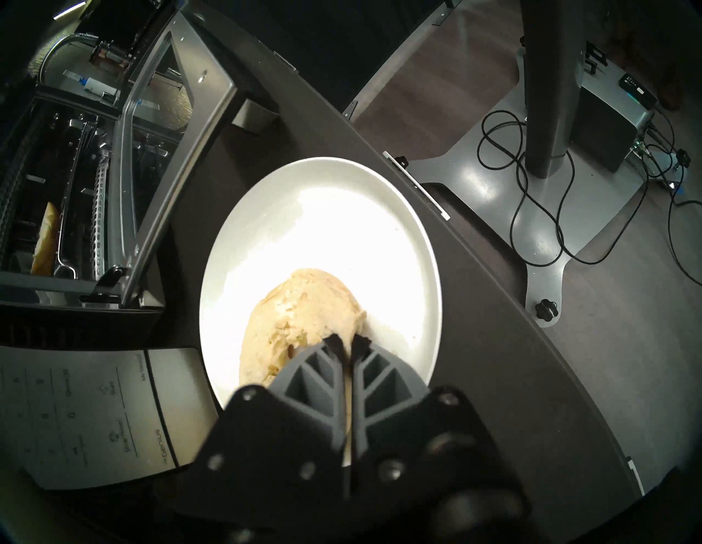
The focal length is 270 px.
Camera-wise, the spot at pixel column 144, row 322 or the spot at pixel column 231, row 29, which is closer?
A: the spot at pixel column 144, row 322
B: the spot at pixel column 231, row 29
A: the spot at pixel column 144, row 322

Figure out the depth difference between the spot at pixel column 95, row 239 and the closer spot at pixel column 297, row 227
A: 102 mm
B: 167 mm
C: 62 mm
D: 273 mm
A: 102 mm

what is distance between the spot at pixel column 144, row 322 and the spot at pixel column 231, row 29
A: 659 mm
B: 409 mm
B: 409 mm

Distance of the spot at pixel column 297, row 227 relative to the spot at pixel column 505, row 146?
A: 934 mm
B: 287 mm
C: 518 mm
D: 159 mm
A: 934 mm

